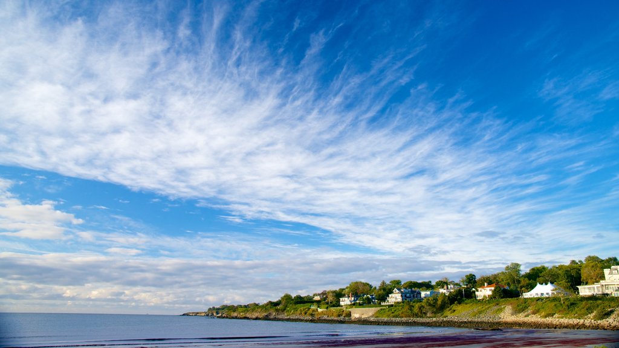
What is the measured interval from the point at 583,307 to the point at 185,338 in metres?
73.0

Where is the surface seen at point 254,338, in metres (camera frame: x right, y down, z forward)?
(-10.03, 29.76, 68.38)

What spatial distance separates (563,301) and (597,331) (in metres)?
23.3

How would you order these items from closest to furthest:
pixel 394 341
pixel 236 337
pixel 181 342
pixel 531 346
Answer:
pixel 531 346
pixel 394 341
pixel 181 342
pixel 236 337

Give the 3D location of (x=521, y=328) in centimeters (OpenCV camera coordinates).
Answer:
(3838, 2809, 6831)

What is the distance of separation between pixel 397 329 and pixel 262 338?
2905cm

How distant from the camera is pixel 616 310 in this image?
202 feet

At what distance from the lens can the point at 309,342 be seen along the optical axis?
5544cm

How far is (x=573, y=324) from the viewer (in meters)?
64.2

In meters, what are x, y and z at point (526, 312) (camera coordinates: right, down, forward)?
(45.83, 29.34, 79.75)

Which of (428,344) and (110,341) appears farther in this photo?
(110,341)

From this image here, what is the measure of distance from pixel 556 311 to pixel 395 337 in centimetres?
3758

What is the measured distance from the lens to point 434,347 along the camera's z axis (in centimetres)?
4197

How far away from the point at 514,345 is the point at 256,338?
42.8m

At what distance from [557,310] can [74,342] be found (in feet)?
279

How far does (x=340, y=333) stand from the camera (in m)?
71.3

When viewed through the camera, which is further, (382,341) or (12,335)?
(12,335)

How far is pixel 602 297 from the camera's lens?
70625 millimetres

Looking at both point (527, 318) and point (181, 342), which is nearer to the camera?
point (181, 342)

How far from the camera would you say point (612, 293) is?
7912cm

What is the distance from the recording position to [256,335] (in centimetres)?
7469

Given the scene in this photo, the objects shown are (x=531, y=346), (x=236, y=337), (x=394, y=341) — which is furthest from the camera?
(x=236, y=337)

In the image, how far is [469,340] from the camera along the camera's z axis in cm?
5016
